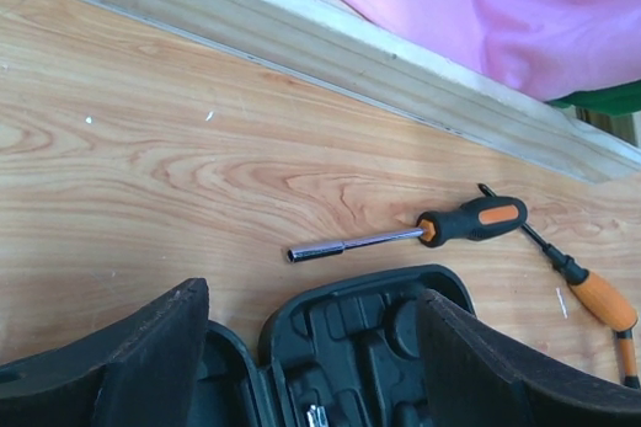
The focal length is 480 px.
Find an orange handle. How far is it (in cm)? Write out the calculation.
Pixel: (604, 302)
Opposite edges: (593, 314), (617, 290)
Span in the image = √((617 - 593)² + (314 - 290)²) = 34 px
Actual span ≈ 2.7 cm
Depth = focal length · actual span / span in the image = 480 · 2.7 / 34 = 38.1 cm
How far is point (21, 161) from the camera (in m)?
0.219
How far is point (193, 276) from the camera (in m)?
0.247
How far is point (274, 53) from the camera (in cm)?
28.8
